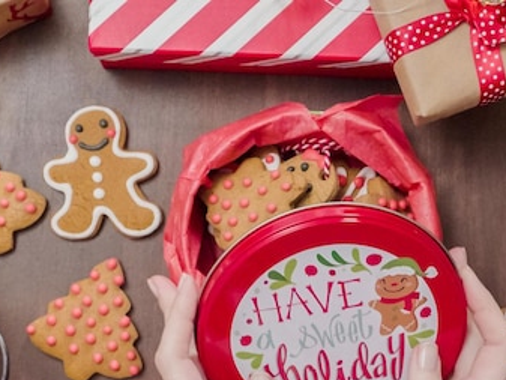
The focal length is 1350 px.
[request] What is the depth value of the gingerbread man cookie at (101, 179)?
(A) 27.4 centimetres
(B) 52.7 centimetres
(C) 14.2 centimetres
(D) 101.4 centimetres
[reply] (D)
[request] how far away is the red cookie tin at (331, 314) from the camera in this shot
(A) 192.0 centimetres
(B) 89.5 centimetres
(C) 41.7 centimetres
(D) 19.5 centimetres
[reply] (B)
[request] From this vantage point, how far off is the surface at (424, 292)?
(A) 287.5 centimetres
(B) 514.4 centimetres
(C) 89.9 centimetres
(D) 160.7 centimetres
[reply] (C)
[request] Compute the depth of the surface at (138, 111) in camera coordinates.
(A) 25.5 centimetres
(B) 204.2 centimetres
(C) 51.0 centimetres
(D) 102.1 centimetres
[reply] (D)
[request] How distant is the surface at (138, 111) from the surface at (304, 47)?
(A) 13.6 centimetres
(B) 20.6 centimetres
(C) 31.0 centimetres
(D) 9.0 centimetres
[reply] (A)
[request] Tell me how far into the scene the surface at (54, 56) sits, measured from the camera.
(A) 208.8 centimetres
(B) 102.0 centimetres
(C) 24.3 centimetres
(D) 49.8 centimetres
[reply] (B)
